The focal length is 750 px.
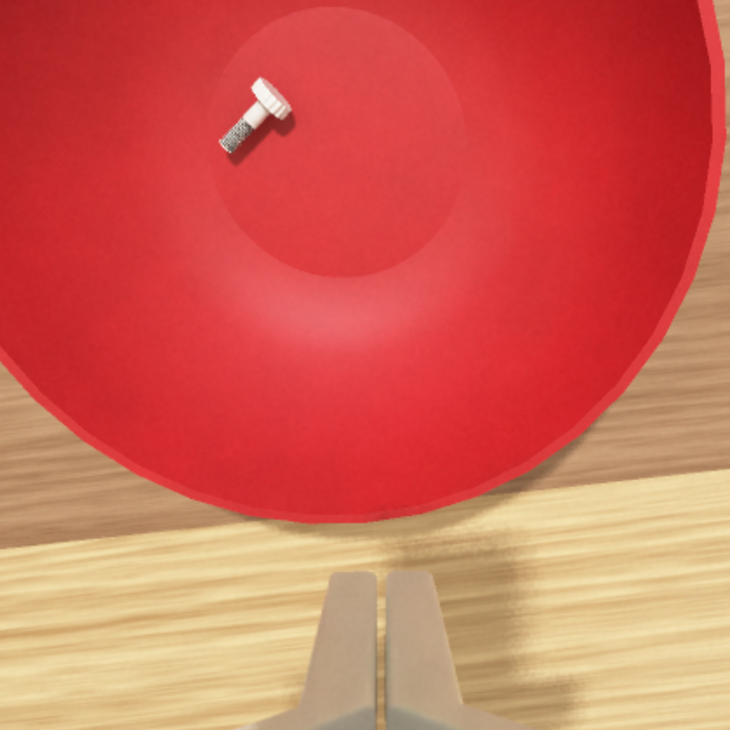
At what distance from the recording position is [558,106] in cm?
20.6

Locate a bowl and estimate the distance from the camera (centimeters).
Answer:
(346,230), 23.8 centimeters

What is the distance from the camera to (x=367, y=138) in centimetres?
22.7

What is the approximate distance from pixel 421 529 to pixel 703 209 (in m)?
0.161

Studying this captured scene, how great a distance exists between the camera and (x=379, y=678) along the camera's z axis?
1.031ft

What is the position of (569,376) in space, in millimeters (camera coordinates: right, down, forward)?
(56, 3, 204)

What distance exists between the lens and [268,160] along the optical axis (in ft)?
0.759

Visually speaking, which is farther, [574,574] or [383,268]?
[574,574]

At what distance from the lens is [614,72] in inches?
7.41

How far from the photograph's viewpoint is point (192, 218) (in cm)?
23.7

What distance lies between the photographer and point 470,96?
219mm

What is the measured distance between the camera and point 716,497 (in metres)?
0.271

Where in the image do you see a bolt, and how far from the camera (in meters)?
(256, 113), 0.218 meters

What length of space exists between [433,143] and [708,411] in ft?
0.436

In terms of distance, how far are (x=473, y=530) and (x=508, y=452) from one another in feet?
0.289

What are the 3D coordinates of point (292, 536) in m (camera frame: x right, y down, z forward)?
(-0.027, 0.066, 0.289)

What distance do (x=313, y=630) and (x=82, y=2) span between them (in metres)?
0.233
